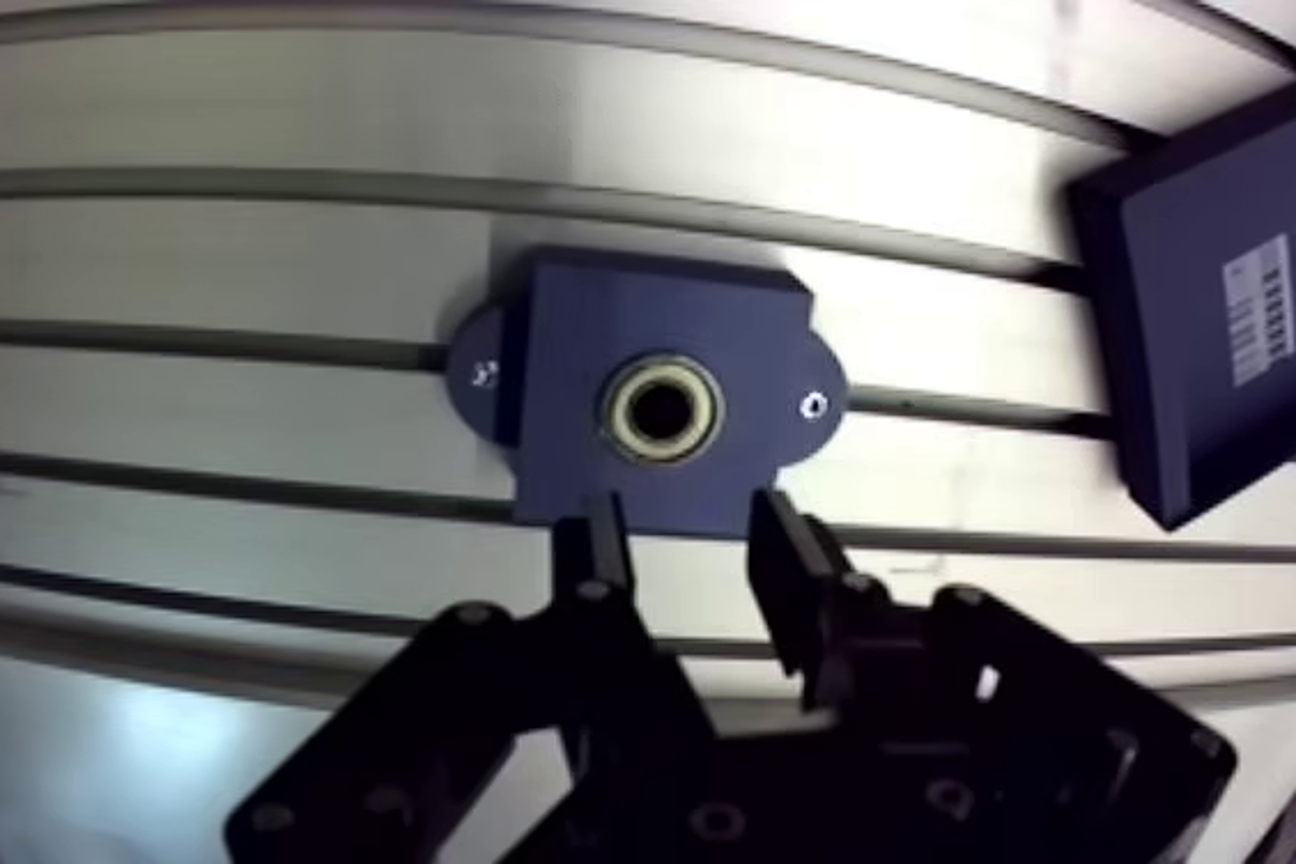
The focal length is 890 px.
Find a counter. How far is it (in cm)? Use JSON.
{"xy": [139, 299], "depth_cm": 25.1}
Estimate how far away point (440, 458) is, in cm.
27.4
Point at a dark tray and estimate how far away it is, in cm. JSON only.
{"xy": [1173, 391], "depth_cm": 22.9}
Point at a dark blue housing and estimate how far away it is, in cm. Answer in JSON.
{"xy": [759, 348], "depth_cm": 23.1}
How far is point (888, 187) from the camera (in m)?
0.23
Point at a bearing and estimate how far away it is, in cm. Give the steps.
Pixel: (623, 410)
Edges: (605, 409), (722, 409)
Span in pixels = 722 - 605 = 117 px
True span ≈ 3.2 cm
Distance = focal length × true span / span in pixels = 890 × 3.2 / 117 = 24.3 cm
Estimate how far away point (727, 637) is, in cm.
30.6
